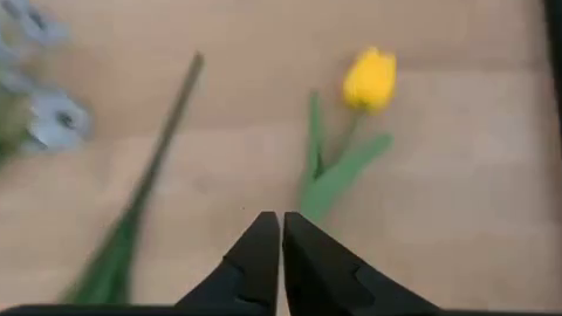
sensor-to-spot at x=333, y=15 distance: 29.2 centimetres
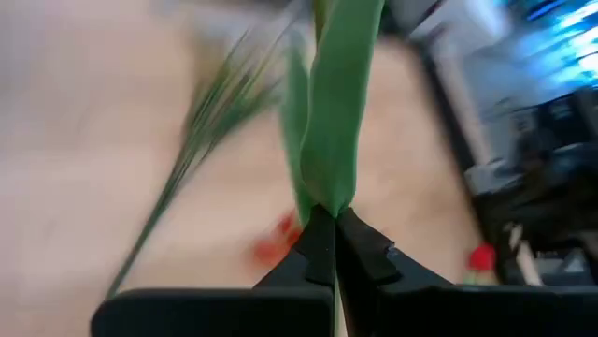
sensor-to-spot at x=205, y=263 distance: 27.6 centimetres
